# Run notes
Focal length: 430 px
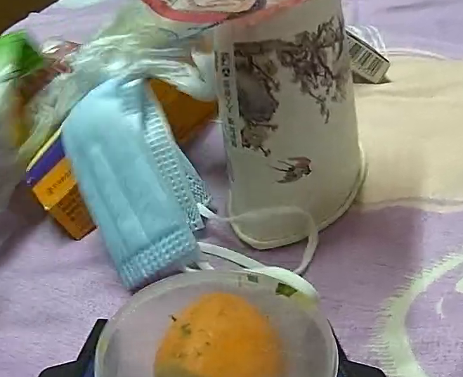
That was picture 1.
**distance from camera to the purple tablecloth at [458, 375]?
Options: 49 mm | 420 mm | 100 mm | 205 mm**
100 mm

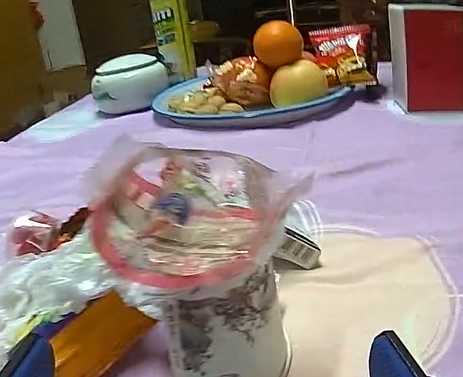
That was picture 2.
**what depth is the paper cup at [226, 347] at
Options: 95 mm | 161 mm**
161 mm

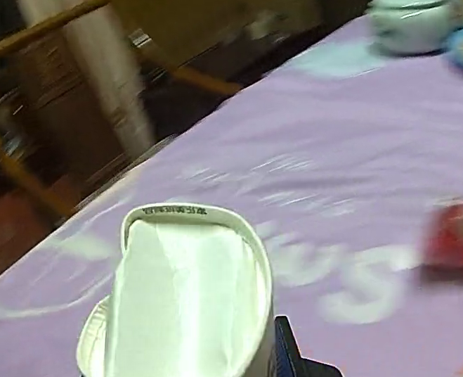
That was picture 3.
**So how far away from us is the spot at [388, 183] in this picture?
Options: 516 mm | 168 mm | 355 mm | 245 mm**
355 mm

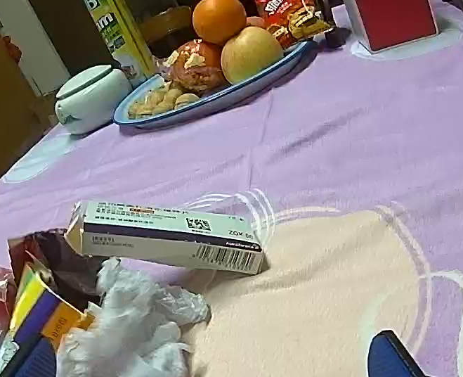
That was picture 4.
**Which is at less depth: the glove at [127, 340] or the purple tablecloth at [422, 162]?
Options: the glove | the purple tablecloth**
the glove

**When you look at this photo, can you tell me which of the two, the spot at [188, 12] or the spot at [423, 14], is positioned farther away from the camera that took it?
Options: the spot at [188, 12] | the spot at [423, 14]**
the spot at [188, 12]

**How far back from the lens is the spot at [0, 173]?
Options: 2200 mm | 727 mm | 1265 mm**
2200 mm

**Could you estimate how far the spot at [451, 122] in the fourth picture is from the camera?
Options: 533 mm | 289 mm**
289 mm

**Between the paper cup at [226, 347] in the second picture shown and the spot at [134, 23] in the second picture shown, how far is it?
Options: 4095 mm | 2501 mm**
2501 mm

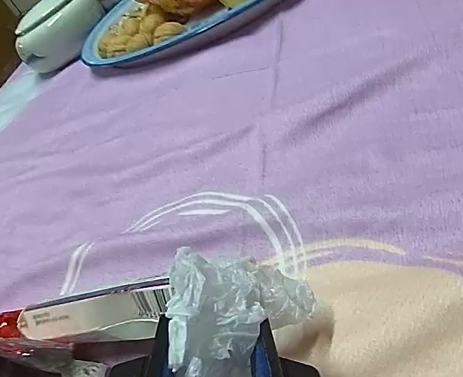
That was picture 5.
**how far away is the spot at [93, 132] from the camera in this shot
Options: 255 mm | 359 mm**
359 mm

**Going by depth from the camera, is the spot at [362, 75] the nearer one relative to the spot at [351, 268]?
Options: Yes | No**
No

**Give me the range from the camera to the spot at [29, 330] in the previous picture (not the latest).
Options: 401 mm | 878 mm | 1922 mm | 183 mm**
183 mm

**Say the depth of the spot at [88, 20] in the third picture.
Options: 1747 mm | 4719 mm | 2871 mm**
1747 mm

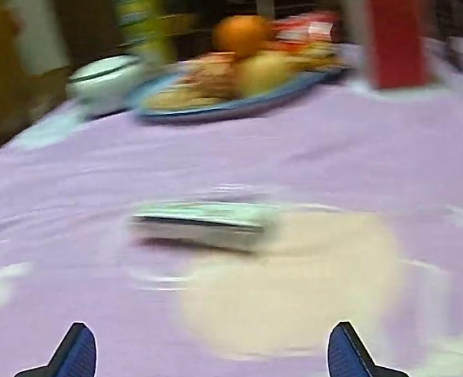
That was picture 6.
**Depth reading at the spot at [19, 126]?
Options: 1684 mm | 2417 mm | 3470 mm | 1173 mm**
2417 mm

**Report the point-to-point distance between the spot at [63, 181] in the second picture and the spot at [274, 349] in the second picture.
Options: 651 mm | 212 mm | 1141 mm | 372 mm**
372 mm

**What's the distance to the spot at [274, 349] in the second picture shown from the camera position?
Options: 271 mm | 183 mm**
183 mm

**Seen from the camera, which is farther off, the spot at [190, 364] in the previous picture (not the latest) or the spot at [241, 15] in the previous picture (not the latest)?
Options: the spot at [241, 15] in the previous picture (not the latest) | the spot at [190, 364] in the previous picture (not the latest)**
the spot at [241, 15] in the previous picture (not the latest)

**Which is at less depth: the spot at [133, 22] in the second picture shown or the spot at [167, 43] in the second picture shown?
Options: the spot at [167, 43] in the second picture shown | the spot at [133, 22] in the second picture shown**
the spot at [167, 43] in the second picture shown

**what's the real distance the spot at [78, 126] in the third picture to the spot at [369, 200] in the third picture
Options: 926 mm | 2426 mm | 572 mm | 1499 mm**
926 mm

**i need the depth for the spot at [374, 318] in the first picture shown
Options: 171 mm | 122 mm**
122 mm

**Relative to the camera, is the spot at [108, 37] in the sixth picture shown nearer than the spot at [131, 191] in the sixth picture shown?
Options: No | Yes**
No

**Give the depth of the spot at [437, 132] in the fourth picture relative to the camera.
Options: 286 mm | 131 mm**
286 mm

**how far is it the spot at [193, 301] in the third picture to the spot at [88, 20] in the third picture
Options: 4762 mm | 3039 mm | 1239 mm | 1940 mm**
1940 mm

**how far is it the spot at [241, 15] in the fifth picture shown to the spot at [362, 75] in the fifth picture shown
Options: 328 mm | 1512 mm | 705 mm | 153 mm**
153 mm

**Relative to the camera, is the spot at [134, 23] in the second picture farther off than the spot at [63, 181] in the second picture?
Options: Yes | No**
Yes

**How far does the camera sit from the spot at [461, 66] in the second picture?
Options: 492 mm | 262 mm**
492 mm

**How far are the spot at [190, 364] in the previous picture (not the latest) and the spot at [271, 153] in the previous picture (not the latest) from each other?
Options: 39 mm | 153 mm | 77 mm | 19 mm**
153 mm

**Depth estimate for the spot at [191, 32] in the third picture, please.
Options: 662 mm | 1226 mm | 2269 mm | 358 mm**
2269 mm

